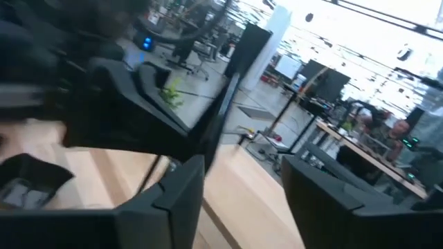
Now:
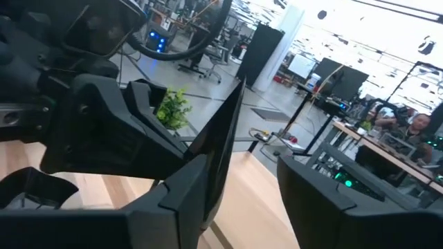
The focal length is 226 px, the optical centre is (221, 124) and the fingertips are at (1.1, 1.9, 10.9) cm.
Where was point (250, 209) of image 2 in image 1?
[243, 197]
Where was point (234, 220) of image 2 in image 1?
[230, 206]
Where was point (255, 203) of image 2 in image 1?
[247, 192]
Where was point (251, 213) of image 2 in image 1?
[243, 200]
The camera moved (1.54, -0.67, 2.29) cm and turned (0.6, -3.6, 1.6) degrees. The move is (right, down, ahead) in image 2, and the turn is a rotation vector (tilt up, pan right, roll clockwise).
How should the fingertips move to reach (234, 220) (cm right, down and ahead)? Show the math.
Same point in image 1: (230, 206)
Lens distortion: small, but there's too little parallax to triangulate reliably
Depth ~ 29.1 cm
Right of the camera = (x - centre x) * depth / focal length = (234 - 221) * 29.1 / 226 = 1.7 cm
Down from the camera = (y - centre y) * depth / focal length = (220 - 124) * 29.1 / 226 = 12.4 cm
Offset = (right, down, depth) - fingertips = (1.7, 12.4, 29.1) - (1.1, 1.9, 10.9) = (0.6, 10.5, 18.2) cm
Between the fingers? no
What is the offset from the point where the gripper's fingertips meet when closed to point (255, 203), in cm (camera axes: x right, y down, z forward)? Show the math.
Same point in image 1: (247, 192)
Lens distortion: small
With the camera's turn undone = (247, 192) rotated by (-0.6, 3.6, -1.6) degrees = (264, 194)
Disparity in x = 264 - 255 = 9 px, too small to triangulate
Depth ~ 33.7 cm
Right of the camera = (x - centre x) * depth / focal length = (255 - 221) * 33.7 / 226 = 5.1 cm
Down from the camera = (y - centre y) * depth / focal length = (203 - 124) * 33.7 / 226 = 11.8 cm
Offset = (right, down, depth) - fingertips = (5.1, 11.8, 33.7) - (1.1, 1.9, 10.9) = (4.0, 9.9, 22.8) cm
Between the fingers? no
